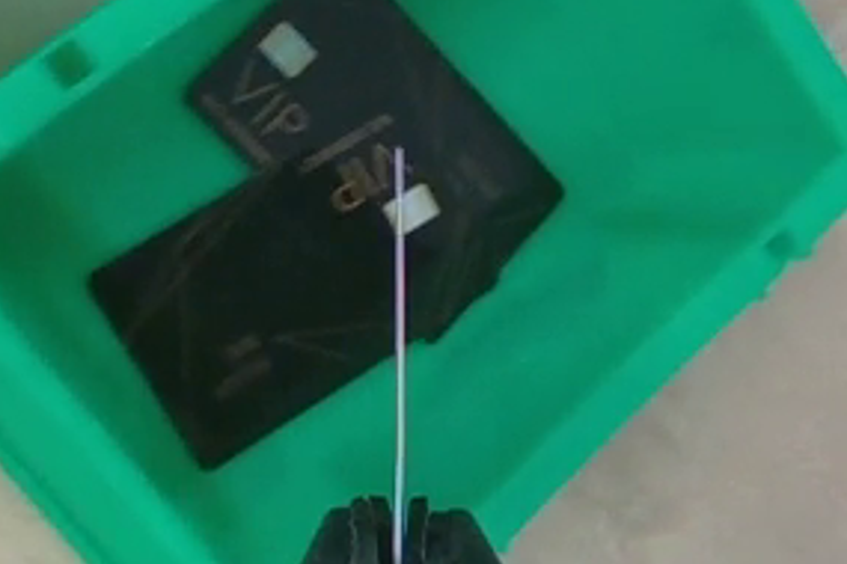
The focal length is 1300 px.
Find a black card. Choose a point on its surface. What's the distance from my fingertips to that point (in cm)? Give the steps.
Where the fingertips would meet: pixel (403, 553), depth ≈ 14.6 cm
Black card: pixel (334, 87), depth ≈ 30.5 cm
Ahead = object depth − fingertip depth = 30.5 − 14.6 = 15.9 cm
Right of the fingertips ≈ -1.9 cm
Down from the fingertips ≈ -7.1 cm
Straight-line distance = √(ahead² + right² + down²) = √(15.9² + (-1.9)² + (-7.1)²) = 17.5 cm
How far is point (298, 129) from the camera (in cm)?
30.3
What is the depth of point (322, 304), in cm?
30.6
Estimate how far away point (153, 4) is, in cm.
21.7
